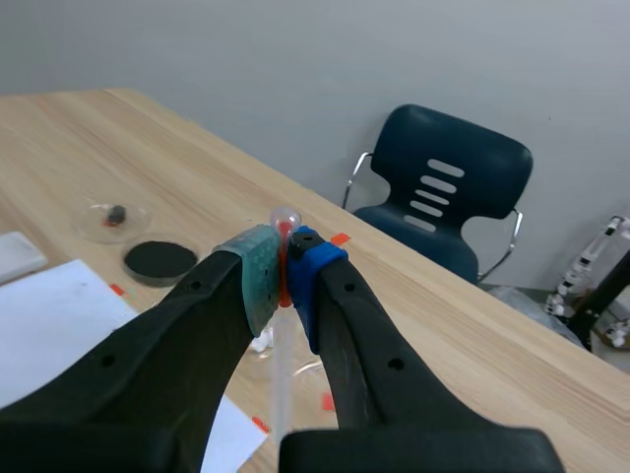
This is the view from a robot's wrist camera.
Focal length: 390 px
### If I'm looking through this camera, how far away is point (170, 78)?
45.3in.

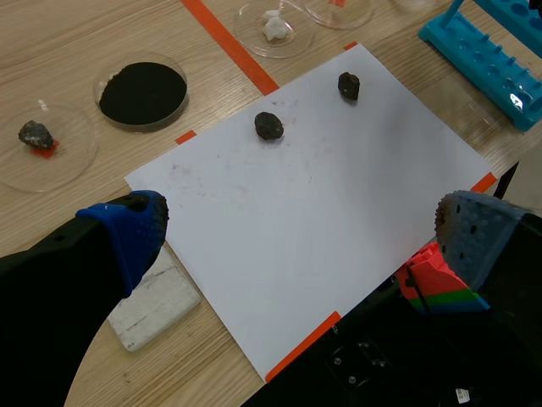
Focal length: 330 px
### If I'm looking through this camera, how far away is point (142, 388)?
9.5in.

